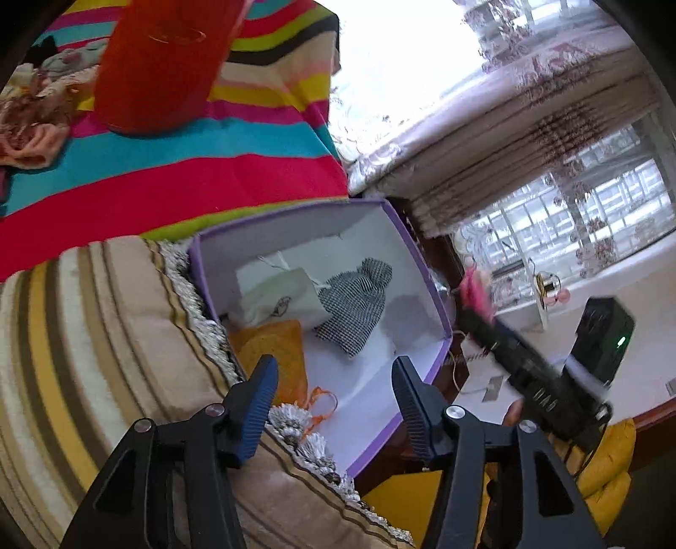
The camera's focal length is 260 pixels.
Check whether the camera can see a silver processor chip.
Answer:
nope
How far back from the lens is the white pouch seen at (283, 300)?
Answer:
317 millimeters
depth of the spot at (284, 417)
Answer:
155 millimeters
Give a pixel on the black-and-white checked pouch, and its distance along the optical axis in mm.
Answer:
(359, 304), 374 millimeters
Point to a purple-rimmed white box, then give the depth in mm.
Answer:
(427, 275), 387 millimeters
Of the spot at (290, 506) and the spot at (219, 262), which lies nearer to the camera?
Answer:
the spot at (290, 506)
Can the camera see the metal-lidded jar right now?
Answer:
nope
